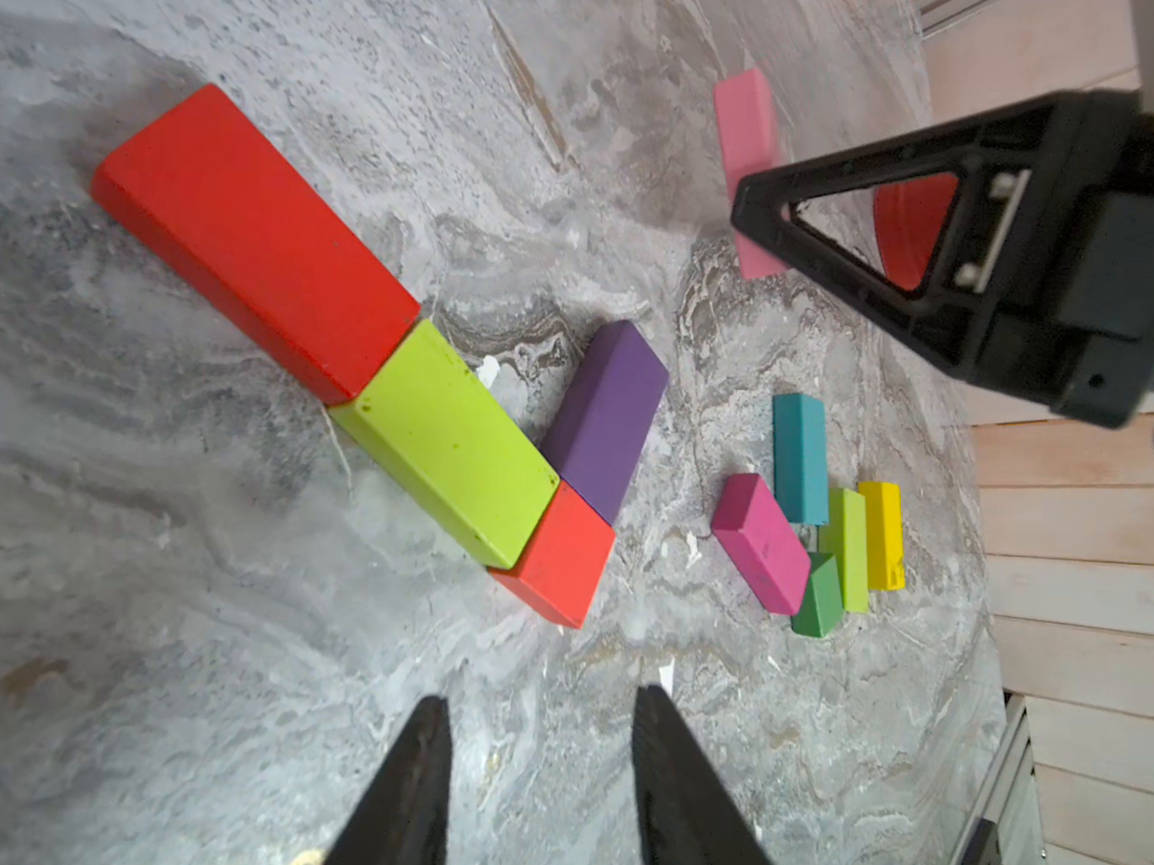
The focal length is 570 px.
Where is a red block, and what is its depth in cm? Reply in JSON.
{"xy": [195, 184], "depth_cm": 10.9}
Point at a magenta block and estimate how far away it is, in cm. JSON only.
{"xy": [756, 536], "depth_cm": 23.4}
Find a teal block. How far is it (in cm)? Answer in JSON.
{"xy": [796, 409], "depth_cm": 27.8}
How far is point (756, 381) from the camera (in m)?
0.277
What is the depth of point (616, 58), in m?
0.227
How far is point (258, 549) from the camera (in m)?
0.123
